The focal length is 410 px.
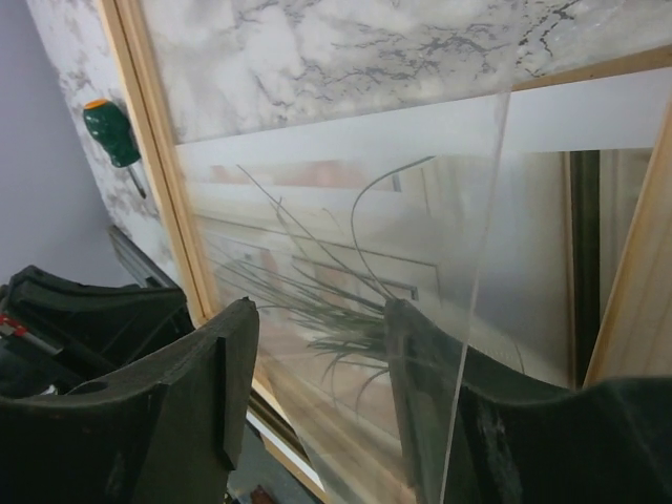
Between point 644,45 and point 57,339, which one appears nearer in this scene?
point 644,45

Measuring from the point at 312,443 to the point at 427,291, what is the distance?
20.2 centimetres

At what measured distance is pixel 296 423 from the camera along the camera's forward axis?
318mm

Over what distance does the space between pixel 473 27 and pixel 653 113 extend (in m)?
0.051

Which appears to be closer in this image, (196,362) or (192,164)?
(196,362)

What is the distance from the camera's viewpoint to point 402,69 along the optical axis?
0.136 meters

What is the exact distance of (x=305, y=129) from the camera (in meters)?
0.184

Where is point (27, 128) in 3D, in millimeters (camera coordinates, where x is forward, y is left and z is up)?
(598, 457, 185)

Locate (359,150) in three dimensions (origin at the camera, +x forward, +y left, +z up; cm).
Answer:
(16.2, -0.8, 4.1)

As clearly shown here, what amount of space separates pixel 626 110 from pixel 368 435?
21.3 cm

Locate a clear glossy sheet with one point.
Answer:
(462, 315)

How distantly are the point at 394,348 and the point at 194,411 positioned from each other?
4.61 inches

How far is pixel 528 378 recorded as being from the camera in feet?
0.252

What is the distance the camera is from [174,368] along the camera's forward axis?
84 millimetres

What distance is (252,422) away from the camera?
17.50 inches

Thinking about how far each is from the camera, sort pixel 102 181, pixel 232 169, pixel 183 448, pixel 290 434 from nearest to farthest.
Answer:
pixel 183 448 → pixel 232 169 → pixel 290 434 → pixel 102 181

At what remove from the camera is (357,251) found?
0.186 metres

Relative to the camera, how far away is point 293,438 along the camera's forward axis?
1.198ft
